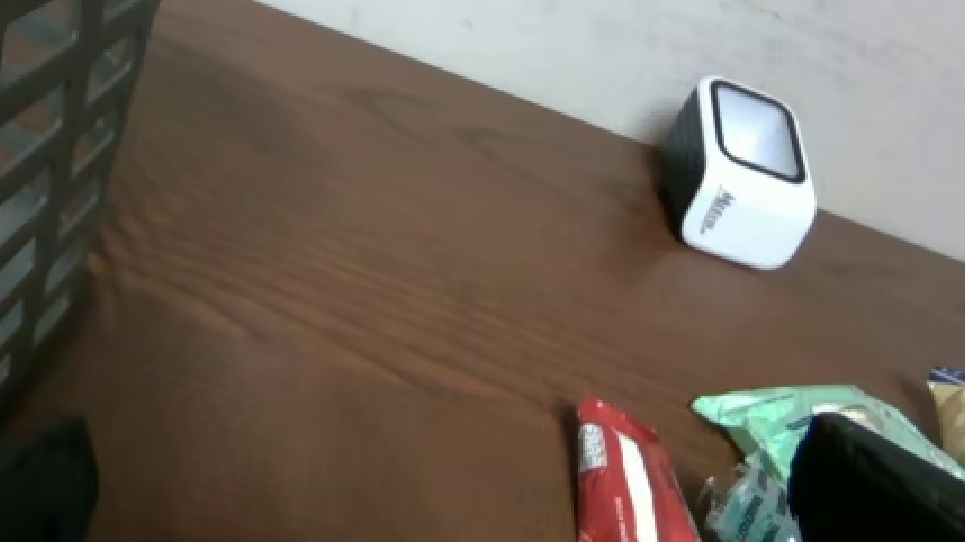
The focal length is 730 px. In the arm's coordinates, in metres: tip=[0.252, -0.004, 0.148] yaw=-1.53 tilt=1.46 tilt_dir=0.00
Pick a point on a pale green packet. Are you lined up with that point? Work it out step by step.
Pale green packet: at (765, 417)
Where the gripper would land if lowered vertically: below the image
Offset right in the image ≈ 0.226 m
Offset up in the image ≈ 0.181 m
Image right, in the arm's axes = (cos(yaw), sin(yaw)) = (cos(-1.53), sin(-1.53)) = (0.041, -0.999)
Image up, in the arm's axes = (-sin(yaw), cos(yaw)) = (0.999, 0.041)
Move = offset right × image right + offset up × image up = 0.226 × (0.041, -0.999) + 0.181 × (0.999, 0.041) = (0.190, -0.218) m
Target = tip + move = (0.252, -0.004) + (0.190, -0.218) = (0.442, -0.222) m
Length of the move = √(0.190² + (-0.218)²) = 0.289 m
Lined up (within 0.02 m)? 0.289 ≥ 0.02, so no
